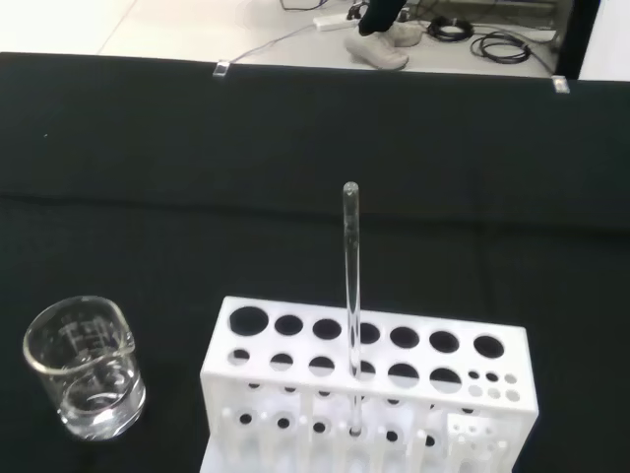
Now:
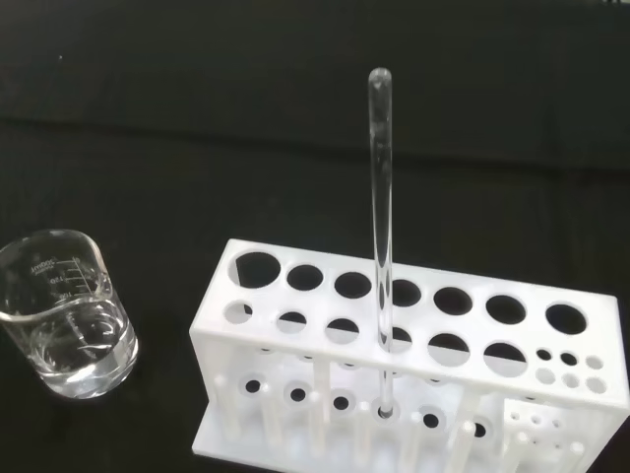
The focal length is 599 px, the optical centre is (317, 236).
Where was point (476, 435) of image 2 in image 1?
[428, 444]
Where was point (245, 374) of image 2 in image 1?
[239, 409]
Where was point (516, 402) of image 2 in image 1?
[456, 415]
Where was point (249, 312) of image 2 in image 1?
[247, 356]
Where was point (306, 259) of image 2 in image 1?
[289, 310]
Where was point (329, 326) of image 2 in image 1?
[310, 364]
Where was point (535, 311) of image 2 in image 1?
[465, 342]
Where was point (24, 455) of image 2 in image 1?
out of view
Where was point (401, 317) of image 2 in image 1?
[366, 353]
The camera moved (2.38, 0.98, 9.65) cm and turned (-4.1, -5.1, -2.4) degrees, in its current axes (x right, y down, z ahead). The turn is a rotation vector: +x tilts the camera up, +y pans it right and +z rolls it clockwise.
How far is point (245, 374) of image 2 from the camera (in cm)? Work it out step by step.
Same point in image 1: (239, 409)
Lens distortion: small
With the camera's turn undone = (239, 409) rotated by (4.1, 5.1, 2.4) degrees = (288, 360)
Shift in x = 288 − 245 = 43 px
Pixels from centre = 288 − 317 = -29 px
Depth = (focal length × move right − pixels from centre × move ahead) / shift = (599 × 2.38 − (-29) × 9.65) / 43 = (1425.62 − (-279.85)) / 43 = 1705.47 / 43 = 39.7 cm
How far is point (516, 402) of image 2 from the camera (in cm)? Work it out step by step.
Same point in image 1: (456, 415)
Lens distortion: small
With the camera's turn undone = (456, 415) rotated by (4.1, 5.1, 2.4) degrees = (503, 380)
Shift in y = 380 − 402 = -22 px
Pixels from centre = 380 − 236 = 144 px
Depth = (focal length × move down − pixels from centre × move ahead) / shift = (599 × 0.98 − 144 × 9.65) / (-22) = (587.02 − 1389.6) / (-22) = -802.58 / (-22) = 36.5 cm
